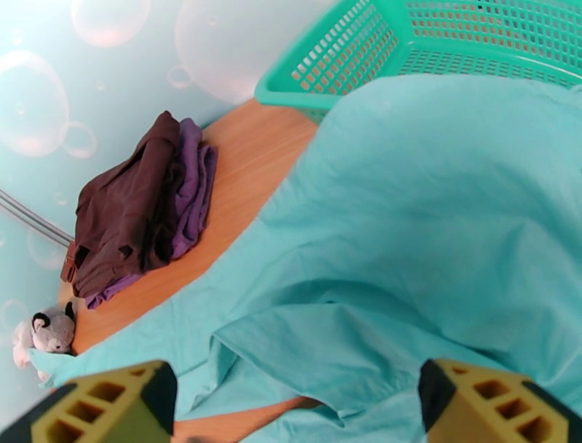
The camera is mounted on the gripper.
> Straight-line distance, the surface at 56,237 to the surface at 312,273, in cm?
88.6
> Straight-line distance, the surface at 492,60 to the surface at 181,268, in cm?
44.7
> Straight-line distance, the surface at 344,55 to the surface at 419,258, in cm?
23.2
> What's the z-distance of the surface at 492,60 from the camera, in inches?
9.8
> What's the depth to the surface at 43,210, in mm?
630
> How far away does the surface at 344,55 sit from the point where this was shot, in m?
0.280
